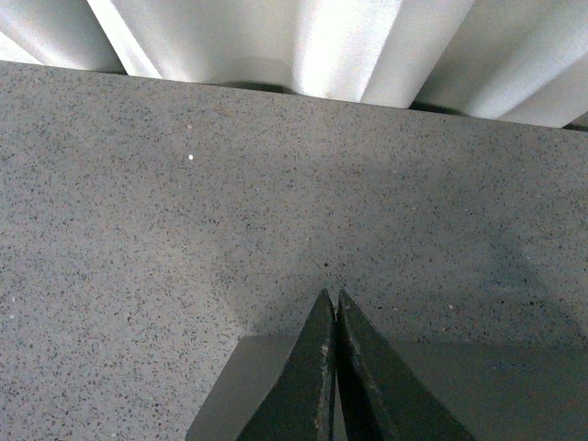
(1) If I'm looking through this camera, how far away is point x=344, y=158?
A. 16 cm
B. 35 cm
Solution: B
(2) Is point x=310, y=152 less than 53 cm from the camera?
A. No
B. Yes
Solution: B
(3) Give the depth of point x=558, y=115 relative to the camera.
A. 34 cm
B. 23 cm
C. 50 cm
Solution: A
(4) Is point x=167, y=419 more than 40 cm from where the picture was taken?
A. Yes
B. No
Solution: B
